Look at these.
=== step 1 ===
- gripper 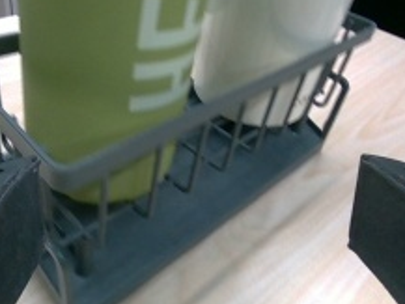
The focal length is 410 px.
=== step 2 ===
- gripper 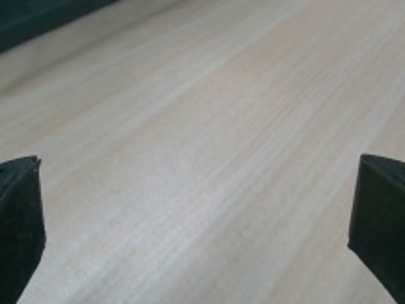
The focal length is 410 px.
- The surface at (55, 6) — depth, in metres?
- 0.198 metres
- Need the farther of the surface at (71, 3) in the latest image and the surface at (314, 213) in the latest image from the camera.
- The surface at (71, 3) in the latest image
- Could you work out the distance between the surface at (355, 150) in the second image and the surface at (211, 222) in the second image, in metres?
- 0.081 metres
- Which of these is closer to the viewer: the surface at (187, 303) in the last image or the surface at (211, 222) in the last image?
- The surface at (187, 303) in the last image
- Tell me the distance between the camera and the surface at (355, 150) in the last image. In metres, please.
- 0.189 metres
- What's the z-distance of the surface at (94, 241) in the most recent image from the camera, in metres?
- 0.136 metres
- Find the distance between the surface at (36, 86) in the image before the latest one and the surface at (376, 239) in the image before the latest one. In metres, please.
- 0.120 metres
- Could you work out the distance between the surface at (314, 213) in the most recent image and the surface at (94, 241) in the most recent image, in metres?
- 0.084 metres
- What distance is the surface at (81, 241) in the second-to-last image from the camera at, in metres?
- 0.169 metres
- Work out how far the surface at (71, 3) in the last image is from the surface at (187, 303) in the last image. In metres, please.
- 0.161 metres
